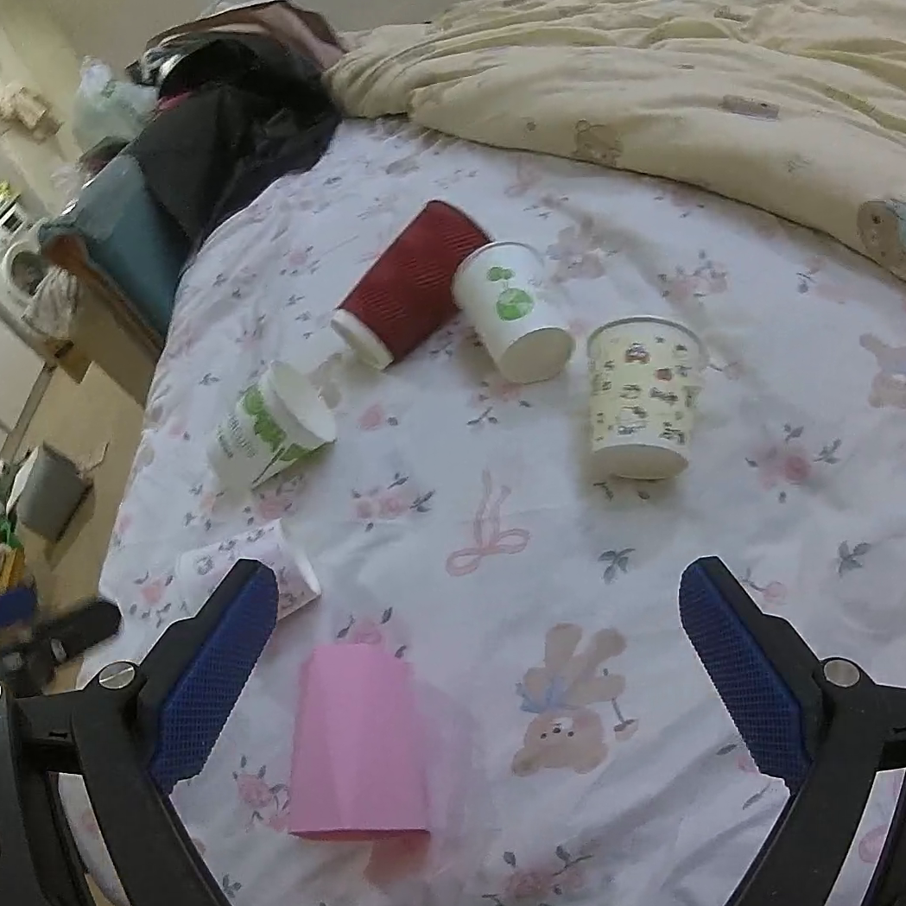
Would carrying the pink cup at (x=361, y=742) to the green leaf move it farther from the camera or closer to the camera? farther
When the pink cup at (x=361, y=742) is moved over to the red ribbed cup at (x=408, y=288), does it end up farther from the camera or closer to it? farther
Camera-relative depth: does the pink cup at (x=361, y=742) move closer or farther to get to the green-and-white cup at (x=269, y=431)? farther
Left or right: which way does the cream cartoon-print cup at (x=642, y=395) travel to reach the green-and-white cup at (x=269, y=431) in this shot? left
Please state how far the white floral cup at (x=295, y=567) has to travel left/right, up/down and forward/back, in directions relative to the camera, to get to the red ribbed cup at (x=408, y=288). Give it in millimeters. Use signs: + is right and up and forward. +50, +183, +112
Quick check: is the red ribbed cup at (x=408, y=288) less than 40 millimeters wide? no
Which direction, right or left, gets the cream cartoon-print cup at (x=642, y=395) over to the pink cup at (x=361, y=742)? left
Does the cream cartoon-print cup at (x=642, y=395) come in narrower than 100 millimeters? yes
